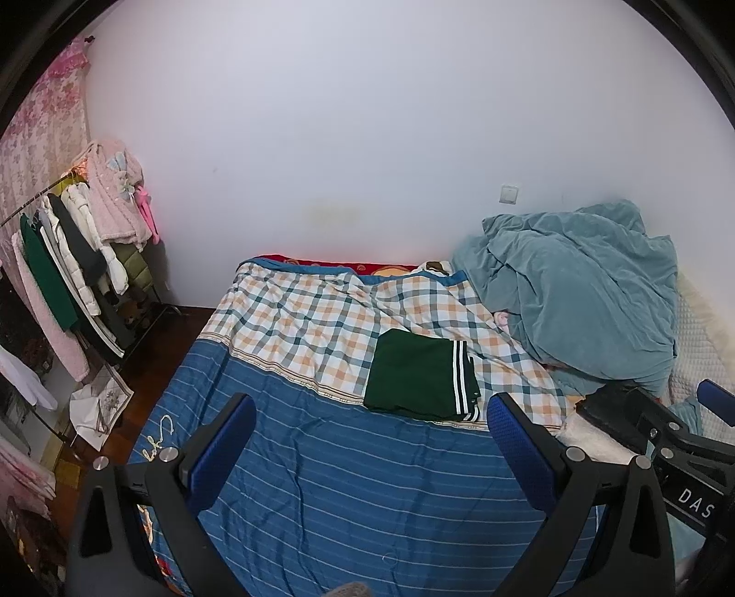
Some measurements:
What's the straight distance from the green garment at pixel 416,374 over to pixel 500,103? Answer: approx. 1016 millimetres
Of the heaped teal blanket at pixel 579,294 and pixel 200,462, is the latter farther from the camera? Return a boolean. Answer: false
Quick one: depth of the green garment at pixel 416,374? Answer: approx. 770 millimetres
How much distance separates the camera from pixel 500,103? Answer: approx. 753 millimetres
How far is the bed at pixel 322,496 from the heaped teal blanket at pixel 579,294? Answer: approx. 904 millimetres
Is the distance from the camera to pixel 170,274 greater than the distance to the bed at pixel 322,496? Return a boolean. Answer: true
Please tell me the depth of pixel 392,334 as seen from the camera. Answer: approx. 891 millimetres
